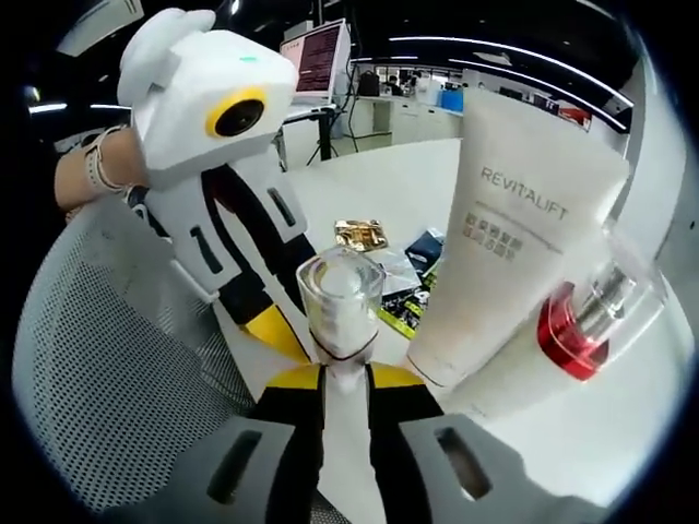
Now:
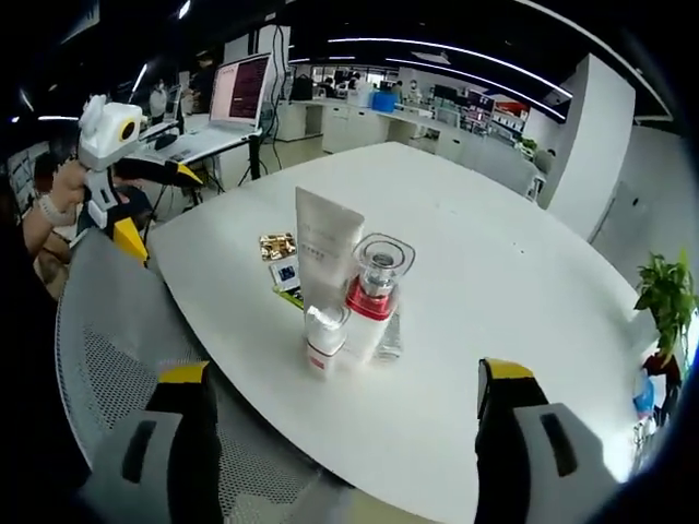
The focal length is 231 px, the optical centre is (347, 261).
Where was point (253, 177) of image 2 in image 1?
[324, 158]
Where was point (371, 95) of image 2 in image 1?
[440, 93]
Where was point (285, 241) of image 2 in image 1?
[370, 230]
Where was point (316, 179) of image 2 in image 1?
[401, 163]
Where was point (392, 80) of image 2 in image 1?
[457, 81]
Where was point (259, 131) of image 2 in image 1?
[333, 105]
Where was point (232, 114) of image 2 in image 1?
[299, 88]
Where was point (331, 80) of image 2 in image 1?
[396, 78]
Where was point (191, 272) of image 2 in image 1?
hidden
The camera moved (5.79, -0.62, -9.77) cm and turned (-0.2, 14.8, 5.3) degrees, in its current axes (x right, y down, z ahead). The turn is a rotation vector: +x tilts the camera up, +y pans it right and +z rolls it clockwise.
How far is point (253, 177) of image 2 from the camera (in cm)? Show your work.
Match in image 1: (324, 158)
Lens distortion: too large to triangulate
Depth: about 76.3 cm
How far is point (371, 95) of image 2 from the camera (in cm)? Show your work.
Match in image 1: (440, 93)
Lens distortion: too large to triangulate
Depth: about 233.9 cm
